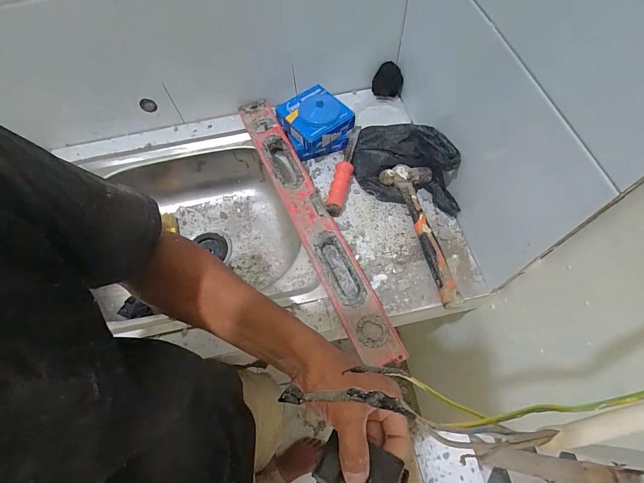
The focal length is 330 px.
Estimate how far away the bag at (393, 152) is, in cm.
58.0
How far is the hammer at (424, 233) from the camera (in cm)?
53.4
